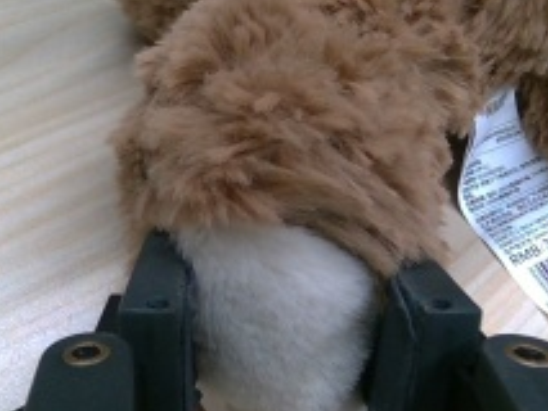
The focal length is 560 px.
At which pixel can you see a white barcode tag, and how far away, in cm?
(546, 217), 16.9 cm

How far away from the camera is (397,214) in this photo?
85mm

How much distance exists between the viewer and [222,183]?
0.266 ft

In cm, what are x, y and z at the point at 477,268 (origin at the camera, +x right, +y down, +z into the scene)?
(5.5, 1.7, 15.6)

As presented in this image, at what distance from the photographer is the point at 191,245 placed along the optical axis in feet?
0.274

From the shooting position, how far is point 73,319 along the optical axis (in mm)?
116

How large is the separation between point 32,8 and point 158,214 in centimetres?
13.3

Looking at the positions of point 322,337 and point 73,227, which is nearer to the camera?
point 322,337

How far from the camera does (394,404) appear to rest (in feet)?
0.253

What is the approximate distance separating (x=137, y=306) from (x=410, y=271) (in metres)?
0.040

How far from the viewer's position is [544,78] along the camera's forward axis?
172mm

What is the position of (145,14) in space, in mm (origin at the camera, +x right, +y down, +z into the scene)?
(-40, -59, 174)

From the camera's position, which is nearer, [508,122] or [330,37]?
[330,37]

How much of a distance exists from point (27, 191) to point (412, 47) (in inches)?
3.76

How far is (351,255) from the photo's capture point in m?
0.083

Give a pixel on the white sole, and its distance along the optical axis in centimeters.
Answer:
[279,355], 7.8 centimeters

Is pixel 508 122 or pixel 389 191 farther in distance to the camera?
pixel 508 122

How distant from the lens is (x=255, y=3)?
0.309ft

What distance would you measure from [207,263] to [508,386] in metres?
0.042
